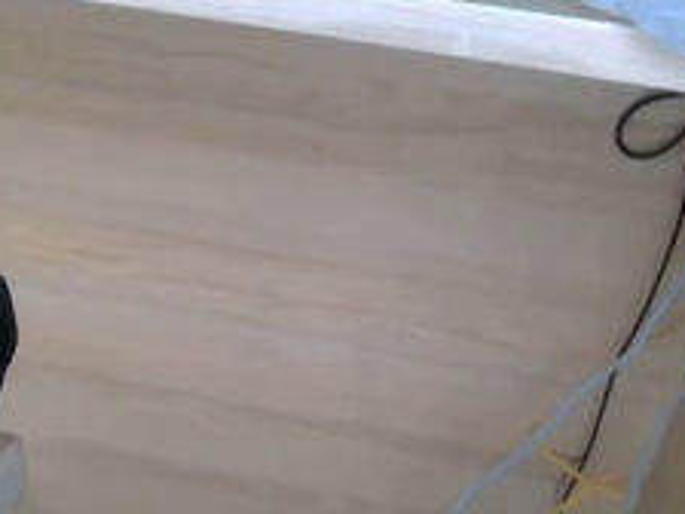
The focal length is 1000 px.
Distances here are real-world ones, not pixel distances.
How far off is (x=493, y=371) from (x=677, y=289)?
0.590ft

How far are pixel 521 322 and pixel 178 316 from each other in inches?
12.39

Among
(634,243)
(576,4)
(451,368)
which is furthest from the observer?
(451,368)

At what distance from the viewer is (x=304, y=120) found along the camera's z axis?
81.1 cm

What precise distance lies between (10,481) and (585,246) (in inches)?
25.72

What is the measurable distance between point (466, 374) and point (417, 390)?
4.9 centimetres

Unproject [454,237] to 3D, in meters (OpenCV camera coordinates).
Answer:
(0.087, -0.014, 0.838)

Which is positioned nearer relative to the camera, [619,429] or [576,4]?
[576,4]

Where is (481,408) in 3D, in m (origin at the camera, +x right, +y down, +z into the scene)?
(0.123, 0.142, 0.918)

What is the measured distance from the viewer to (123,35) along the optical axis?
80.5 centimetres

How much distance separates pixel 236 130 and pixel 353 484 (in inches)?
15.19

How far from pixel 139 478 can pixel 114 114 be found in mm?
413

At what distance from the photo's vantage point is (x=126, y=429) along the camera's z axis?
101.4cm

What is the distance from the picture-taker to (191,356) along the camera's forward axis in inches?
37.48

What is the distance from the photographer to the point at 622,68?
31.2cm

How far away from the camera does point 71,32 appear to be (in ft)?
2.657

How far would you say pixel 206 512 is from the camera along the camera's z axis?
1.056 metres

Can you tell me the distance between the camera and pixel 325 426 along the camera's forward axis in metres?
0.965

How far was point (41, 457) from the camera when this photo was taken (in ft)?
3.473

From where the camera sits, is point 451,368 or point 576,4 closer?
point 576,4

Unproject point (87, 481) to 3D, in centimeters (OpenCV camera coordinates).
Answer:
(-28.4, 24.6, 106.5)

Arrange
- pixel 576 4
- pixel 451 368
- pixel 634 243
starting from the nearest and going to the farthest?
pixel 576 4, pixel 634 243, pixel 451 368
